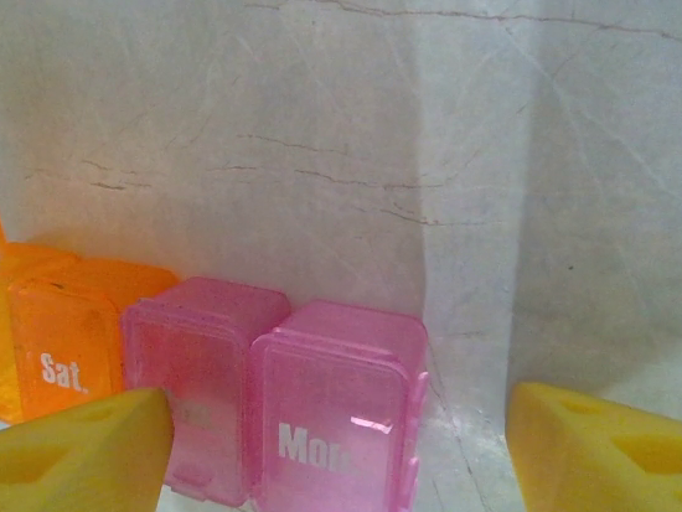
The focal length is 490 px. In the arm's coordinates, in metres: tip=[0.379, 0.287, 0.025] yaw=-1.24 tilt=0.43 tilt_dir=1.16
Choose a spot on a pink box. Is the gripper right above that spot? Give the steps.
Pink box: at (189, 336)
Spot straight below the gripper: (335, 411)
Gap right in the image ≈ -0.023 m
Gap up in the image ≈ 0.017 m
Image right, in the arm's axes = (cos(yaw), sin(yaw)) = (cos(-1.24), sin(-1.24)) = (0.325, -0.946)
Image up, in the arm's axes = (-sin(yaw), cos(yaw)) = (0.946, 0.325)
Move = gap right · image right + gap up · image up = -0.023 · (0.325, -0.946) + 0.017 · (0.946, 0.325) = (0.009, 0.027) m
Target = tip + move = (0.379, 0.287) + (0.009, 0.027) = (0.388, 0.314) m
Length of the move = √(0.009² + 0.027²) = 0.028 m
Lined up (within 0.02 m)? 0.028 ≥ 0.02, so no
